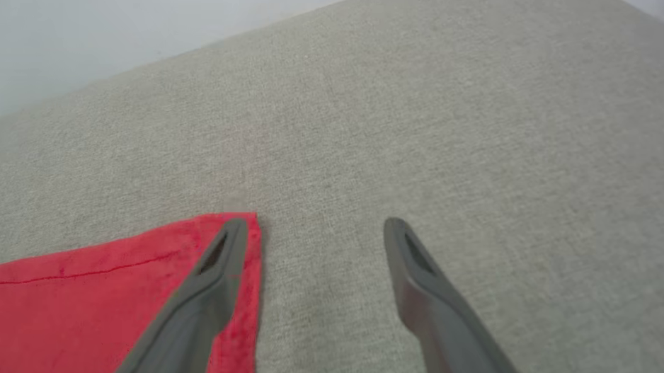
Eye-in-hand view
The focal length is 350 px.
Taking depth into account, the pale wall at [74, 28] and the point at [641, 370] are 64.7 centimetres apart.
Of the pale wall at [74, 28] and the point at [532, 103], the more distant from the viewpoint is the pale wall at [74, 28].
Measured in 3D, the distance from the point at [252, 357] to the point at [296, 23] is 30.9 centimetres.
Comparing the point at [252, 357] and the point at [296, 23], the more distant object is the point at [296, 23].
Along the camera's viewing axis, the point at [645, 33] is 23.1 centimetres out.
In camera coordinates, the point at [641, 370] has a depth of 11.6 centimetres.
